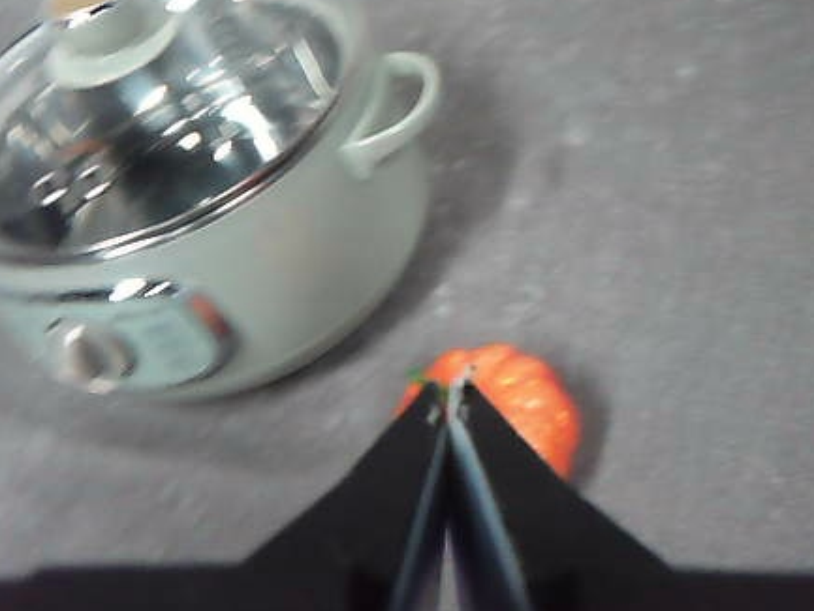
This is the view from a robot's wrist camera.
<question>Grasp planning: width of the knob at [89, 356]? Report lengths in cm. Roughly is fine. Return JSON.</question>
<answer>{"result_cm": 4}</answer>
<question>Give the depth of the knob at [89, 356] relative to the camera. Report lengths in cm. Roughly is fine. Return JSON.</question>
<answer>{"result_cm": 39}</answer>
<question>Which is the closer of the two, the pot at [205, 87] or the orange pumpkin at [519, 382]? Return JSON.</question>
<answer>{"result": "orange pumpkin"}</answer>
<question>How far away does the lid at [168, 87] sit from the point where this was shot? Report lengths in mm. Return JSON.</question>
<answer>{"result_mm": 489}</answer>
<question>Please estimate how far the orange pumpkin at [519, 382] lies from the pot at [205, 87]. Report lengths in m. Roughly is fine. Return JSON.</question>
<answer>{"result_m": 0.27}</answer>
